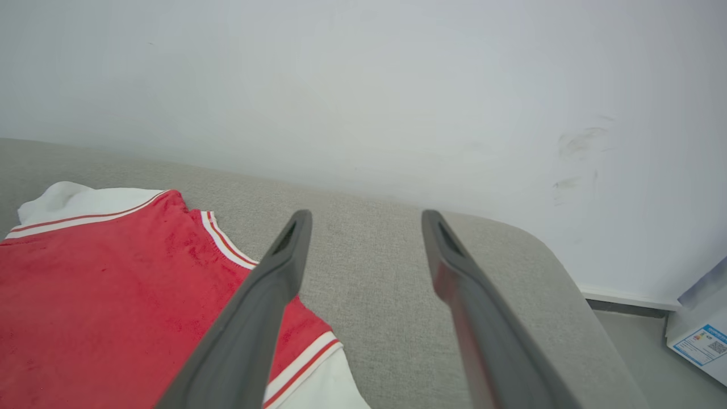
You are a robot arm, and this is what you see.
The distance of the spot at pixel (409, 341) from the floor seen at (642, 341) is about 910 millimetres.
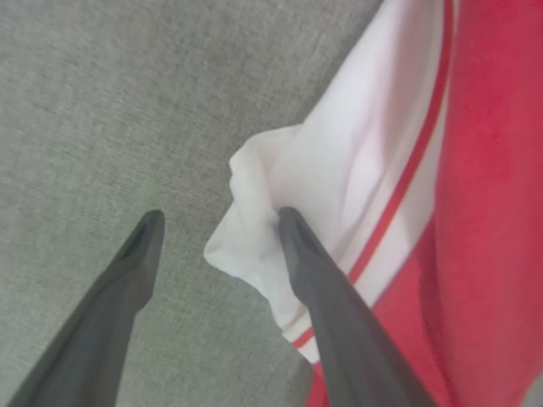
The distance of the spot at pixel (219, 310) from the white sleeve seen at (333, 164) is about 79 millimetres.
